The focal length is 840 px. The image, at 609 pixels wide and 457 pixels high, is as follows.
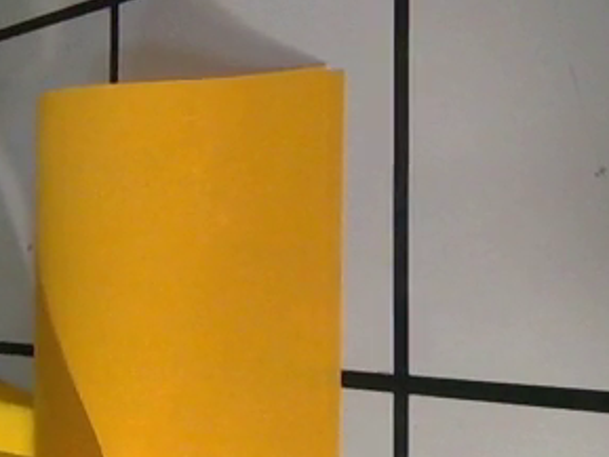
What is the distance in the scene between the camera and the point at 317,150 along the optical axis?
0.621 feet

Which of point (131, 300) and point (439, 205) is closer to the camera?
point (439, 205)

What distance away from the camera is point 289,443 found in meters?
0.190

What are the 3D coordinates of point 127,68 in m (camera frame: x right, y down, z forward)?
(-0.047, -0.043, 0.240)

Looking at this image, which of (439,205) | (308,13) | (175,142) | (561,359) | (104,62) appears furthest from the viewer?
(104,62)

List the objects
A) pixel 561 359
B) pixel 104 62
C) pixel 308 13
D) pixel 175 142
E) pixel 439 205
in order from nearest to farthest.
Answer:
pixel 561 359, pixel 439 205, pixel 308 13, pixel 175 142, pixel 104 62

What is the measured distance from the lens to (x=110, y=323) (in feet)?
0.738

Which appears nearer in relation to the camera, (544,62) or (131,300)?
(544,62)

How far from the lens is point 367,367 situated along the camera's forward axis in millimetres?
177

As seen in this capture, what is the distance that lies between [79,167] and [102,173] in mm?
10

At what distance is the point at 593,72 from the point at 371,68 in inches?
2.02

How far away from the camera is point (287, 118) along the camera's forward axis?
196mm

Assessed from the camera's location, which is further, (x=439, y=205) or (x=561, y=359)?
(x=439, y=205)

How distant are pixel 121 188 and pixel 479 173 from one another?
10.4 cm

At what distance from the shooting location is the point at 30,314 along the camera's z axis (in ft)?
0.878

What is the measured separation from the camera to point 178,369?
8.31 inches

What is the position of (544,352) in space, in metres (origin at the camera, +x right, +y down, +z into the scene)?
(0.044, 0.023, 0.149)

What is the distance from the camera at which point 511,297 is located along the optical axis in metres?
0.154

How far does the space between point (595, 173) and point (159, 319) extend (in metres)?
0.118

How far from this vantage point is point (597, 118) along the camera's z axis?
0.472 ft

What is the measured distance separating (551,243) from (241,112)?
0.087 m

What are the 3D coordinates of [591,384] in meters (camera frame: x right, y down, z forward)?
(0.051, 0.028, 0.142)

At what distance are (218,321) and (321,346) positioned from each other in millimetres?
31
